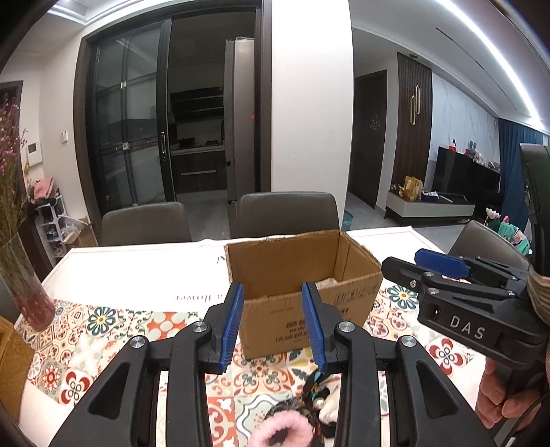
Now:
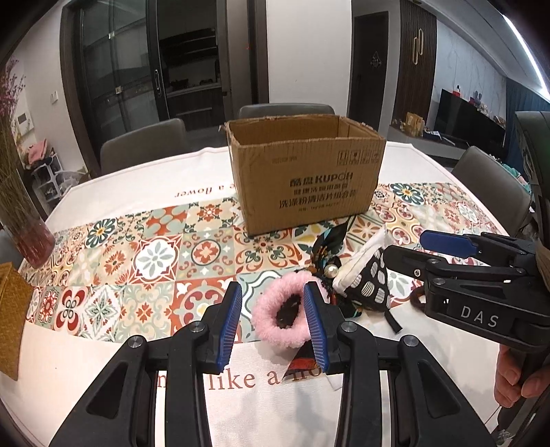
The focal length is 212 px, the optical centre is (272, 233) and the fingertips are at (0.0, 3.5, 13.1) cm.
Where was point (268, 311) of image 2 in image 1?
[262, 442]
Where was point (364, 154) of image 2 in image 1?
[362, 291]
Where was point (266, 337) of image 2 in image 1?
out of view
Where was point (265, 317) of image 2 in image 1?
[259, 445]
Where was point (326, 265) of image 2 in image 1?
[315, 398]
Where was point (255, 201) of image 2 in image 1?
[252, 339]
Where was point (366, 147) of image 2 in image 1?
[364, 285]
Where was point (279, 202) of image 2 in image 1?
[275, 338]
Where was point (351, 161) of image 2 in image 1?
[348, 299]
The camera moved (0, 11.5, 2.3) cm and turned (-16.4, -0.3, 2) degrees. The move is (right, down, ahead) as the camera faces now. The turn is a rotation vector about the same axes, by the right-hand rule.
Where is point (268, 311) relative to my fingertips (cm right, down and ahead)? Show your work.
In image 1: (262, 442)
Lens distortion: too large to triangulate
Estimated depth: about 19.5 cm
Right of the camera: about -0.3 cm
Down from the camera: about 7.5 cm
From the fingertips = (right, down, depth) - fingertips = (-0.3, 7.5, 19.5) - (0.0, 3.5, 13.1) = (-0.3, 4.0, 6.4) cm
Would closing now pinch that exact spot? no
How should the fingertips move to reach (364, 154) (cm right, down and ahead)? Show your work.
In image 1: (362, 291)
Lens distortion: too large to triangulate
Estimated depth: about 28.0 cm
Right of the camera: about 13.8 cm
Down from the camera: about -11.9 cm
From the fingertips = (right, down, depth) - fingertips = (13.8, -11.9, 28.0) - (0.0, 3.5, 13.1) = (13.8, -15.4, 14.9) cm
Would closing now pinch that exact spot? no
